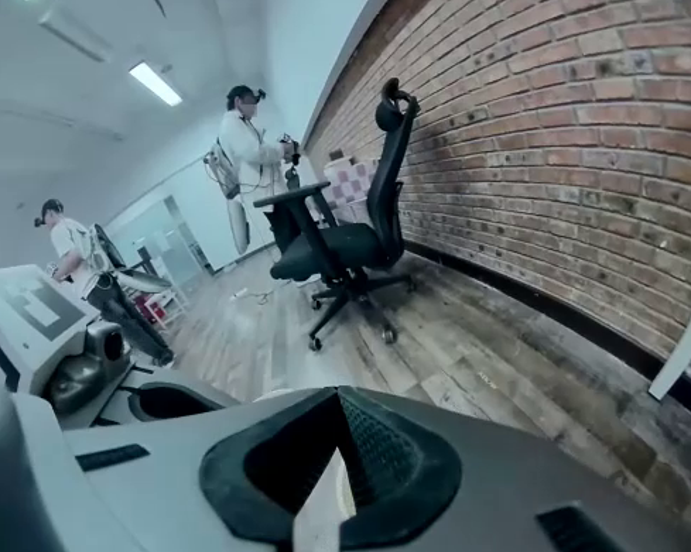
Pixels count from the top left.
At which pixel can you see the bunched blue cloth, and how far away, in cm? I can't answer that: there isn't a bunched blue cloth in the photo.
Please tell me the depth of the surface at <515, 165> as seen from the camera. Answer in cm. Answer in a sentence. The distance between the lens and the surface at <515, 165> is 60.3 centimeters.
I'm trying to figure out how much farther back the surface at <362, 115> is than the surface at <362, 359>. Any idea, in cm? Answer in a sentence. Relative to the surface at <362, 359>, the surface at <362, 115> is further back by 43.4 centimeters.
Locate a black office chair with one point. <338, 242>
